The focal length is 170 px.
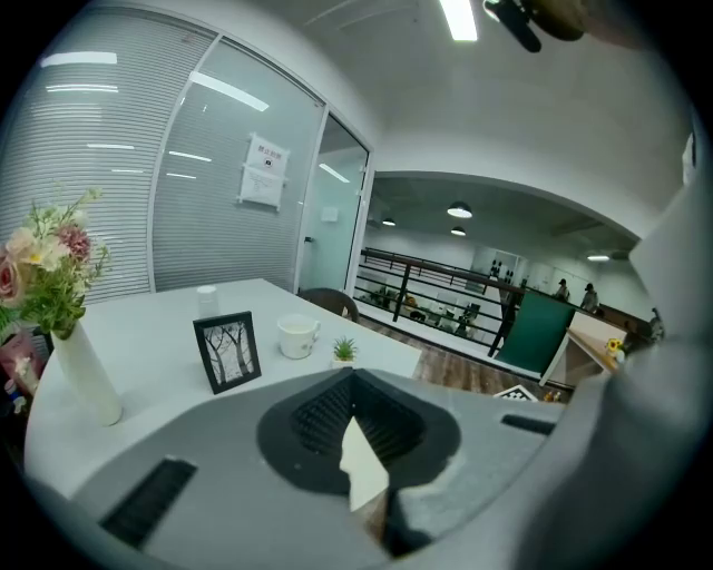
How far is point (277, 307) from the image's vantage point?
2.176 ft

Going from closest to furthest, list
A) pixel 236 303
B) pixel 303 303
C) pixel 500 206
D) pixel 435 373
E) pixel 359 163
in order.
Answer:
pixel 236 303, pixel 303 303, pixel 435 373, pixel 359 163, pixel 500 206

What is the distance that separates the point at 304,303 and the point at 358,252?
62.96 inches

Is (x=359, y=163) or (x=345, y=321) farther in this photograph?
(x=359, y=163)

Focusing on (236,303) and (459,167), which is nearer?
(236,303)

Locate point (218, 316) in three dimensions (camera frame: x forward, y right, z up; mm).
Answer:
(254, -248, -59)

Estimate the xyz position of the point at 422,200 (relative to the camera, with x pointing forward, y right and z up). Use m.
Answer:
(4.628, 2.063, 2.569)

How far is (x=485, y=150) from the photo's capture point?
1283mm

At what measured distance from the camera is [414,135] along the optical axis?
1.66 m

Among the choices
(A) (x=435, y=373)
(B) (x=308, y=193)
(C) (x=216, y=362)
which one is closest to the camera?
(C) (x=216, y=362)

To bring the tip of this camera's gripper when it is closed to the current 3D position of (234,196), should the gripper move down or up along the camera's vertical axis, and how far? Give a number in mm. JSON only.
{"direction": "up", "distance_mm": 612}

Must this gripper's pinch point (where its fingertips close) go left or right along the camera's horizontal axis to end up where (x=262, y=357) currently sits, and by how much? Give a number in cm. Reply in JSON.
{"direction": "left", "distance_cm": 24.4}

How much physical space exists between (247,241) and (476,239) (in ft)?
19.14

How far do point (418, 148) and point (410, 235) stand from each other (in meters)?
3.96

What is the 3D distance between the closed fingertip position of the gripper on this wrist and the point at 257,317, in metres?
0.57

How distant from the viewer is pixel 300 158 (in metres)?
1.14

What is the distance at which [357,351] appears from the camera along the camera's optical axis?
48.9 cm

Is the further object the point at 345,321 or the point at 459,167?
the point at 459,167

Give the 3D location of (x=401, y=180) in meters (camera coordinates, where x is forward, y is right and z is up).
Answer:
(3.723, 1.153, 2.596)

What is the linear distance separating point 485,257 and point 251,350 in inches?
247.57

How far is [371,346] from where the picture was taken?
52.5 cm

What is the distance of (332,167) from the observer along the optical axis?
6.592 ft

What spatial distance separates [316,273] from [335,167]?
1.54 m

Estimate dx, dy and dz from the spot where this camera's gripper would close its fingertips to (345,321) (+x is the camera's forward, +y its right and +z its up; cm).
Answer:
(55.5, -4.6, -9.5)

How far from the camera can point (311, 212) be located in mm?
2341

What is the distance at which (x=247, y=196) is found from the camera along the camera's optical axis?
922 millimetres

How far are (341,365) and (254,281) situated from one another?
824 millimetres
